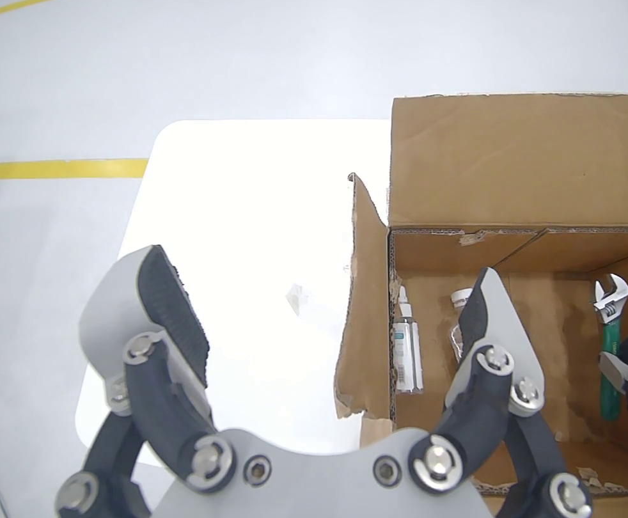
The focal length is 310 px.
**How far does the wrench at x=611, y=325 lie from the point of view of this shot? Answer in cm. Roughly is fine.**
29

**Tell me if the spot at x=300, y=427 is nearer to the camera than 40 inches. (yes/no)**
Yes.

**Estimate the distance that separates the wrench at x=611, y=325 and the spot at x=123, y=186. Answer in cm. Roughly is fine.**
161

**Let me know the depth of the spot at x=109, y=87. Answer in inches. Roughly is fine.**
61

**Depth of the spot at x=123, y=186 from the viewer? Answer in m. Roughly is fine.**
1.35

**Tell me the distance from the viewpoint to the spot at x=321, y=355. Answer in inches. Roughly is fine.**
17

